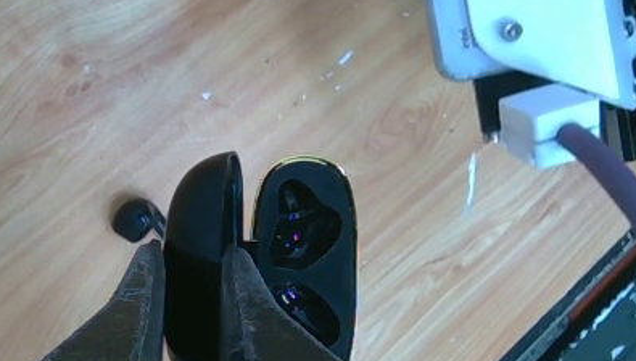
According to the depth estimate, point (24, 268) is 0.253m from the camera.
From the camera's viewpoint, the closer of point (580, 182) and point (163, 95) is point (163, 95).
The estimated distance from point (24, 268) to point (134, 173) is 0.056m.
